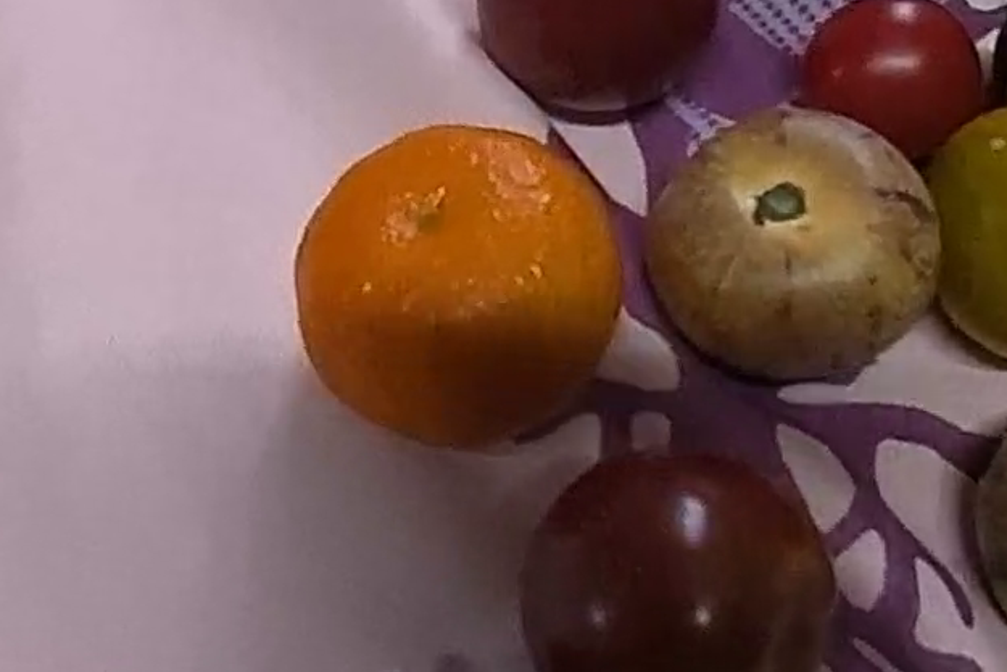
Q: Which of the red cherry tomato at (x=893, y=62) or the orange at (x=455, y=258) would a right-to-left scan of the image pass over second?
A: the orange
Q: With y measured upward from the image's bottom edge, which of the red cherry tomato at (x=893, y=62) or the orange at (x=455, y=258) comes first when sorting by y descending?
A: the red cherry tomato
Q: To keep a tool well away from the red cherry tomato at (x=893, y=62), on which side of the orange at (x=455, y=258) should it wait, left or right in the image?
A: left
